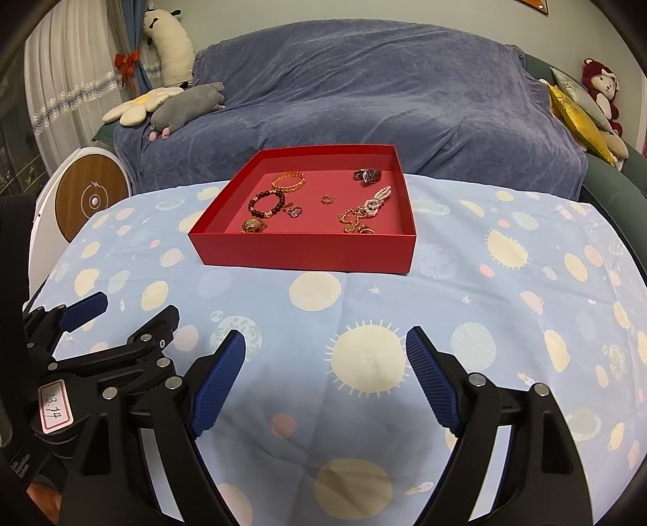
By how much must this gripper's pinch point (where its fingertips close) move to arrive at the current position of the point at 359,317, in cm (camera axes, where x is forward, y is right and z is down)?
(8.8, 3.0, 1.2)

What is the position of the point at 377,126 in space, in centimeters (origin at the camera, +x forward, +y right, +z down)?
(72.2, 17.6, -45.2)

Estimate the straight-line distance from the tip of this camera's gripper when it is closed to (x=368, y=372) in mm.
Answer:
78

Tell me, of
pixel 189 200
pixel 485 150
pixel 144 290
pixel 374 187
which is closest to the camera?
pixel 144 290

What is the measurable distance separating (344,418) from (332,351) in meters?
0.059

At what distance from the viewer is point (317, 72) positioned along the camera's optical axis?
93.4 cm

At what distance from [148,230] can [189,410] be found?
1.339 feet

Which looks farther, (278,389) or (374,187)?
(374,187)

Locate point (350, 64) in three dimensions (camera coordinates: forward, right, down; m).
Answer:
(0.899, 0.128, -0.938)

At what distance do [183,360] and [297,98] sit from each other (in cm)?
116.4

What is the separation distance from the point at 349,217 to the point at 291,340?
0.180 metres

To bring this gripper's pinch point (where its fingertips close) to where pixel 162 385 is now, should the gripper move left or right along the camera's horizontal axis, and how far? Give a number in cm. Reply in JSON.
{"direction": "left", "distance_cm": 5.7}

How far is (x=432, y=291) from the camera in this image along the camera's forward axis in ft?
0.745

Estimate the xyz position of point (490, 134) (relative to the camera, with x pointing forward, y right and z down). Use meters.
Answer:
(0.646, 0.590, -0.454)

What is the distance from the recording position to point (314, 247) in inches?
9.27

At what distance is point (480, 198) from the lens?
33.9cm

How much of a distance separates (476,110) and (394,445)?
113.7 cm

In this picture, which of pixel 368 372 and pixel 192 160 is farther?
pixel 192 160

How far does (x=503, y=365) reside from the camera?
0.162 meters

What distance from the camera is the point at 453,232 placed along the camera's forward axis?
0.918 ft

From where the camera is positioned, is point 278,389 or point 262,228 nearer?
point 278,389

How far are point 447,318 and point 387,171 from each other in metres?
0.282

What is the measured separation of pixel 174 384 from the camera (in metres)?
0.067

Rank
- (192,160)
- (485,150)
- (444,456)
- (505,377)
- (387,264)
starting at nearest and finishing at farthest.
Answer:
(444,456) → (505,377) → (387,264) → (485,150) → (192,160)

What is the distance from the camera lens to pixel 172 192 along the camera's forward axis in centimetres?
44.9

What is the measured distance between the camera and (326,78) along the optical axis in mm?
936

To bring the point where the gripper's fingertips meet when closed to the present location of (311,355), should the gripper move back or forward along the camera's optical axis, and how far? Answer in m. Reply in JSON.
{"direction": "forward", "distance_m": 0.066}
